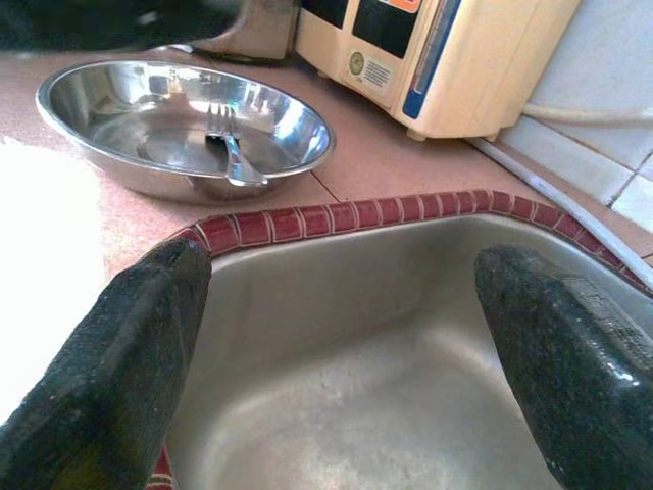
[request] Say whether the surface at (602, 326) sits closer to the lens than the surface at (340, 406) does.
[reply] yes
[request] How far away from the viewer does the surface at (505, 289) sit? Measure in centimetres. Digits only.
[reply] 8.3
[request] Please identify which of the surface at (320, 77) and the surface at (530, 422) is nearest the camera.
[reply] surface at (530, 422)
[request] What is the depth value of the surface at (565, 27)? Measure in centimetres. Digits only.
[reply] 36.3
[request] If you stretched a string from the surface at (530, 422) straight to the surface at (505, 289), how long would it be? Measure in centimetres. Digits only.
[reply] 2.6
